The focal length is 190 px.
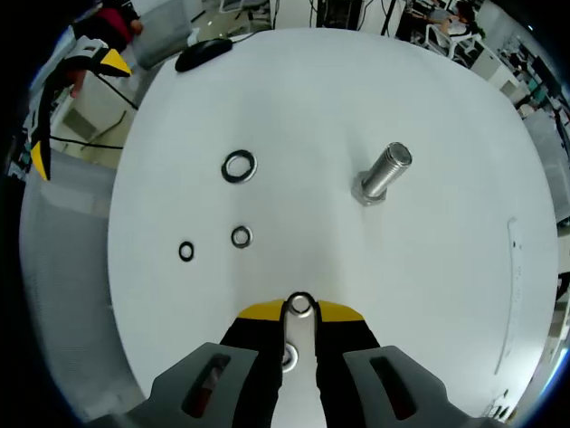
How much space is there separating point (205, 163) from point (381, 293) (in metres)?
0.203

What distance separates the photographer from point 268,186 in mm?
166

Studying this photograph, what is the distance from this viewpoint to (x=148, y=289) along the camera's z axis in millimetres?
150

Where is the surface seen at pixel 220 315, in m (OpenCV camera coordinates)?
(-0.056, 0.086, 0.142)

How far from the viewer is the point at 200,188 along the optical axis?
0.559 feet

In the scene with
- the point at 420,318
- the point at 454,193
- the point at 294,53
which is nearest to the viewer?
the point at 420,318

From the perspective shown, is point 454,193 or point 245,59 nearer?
point 454,193

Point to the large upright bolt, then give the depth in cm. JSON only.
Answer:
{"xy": [381, 174], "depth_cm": 11.4}

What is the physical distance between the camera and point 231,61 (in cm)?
22.4

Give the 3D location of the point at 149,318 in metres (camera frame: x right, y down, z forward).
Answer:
(-0.144, 0.108, 0.143)

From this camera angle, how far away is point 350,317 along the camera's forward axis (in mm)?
81

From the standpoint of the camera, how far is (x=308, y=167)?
0.168 metres

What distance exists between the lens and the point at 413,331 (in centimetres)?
12.5

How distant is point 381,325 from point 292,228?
11.6cm

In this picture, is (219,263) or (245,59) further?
(245,59)

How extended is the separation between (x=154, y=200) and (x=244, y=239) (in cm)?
11.5

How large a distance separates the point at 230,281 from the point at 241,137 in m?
0.137

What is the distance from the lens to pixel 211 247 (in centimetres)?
15.6

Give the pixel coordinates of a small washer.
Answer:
[299, 306]
